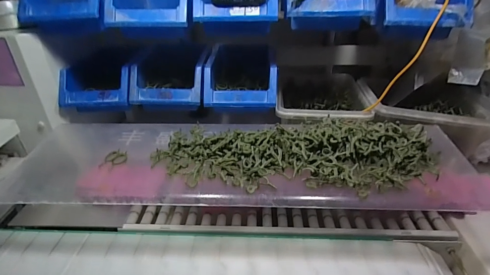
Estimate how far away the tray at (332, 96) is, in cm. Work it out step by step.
Endpoints: (276, 105), (371, 103)
Real size ≈ 18.3 cm
Size in pixels = √((371 − 276)² + (105 − 103)²) = 95 px
Focal length ≈ 290 px
Depth = focal length × real size / size in pixels = 290 × 18.3 / 95 = 55.9 cm
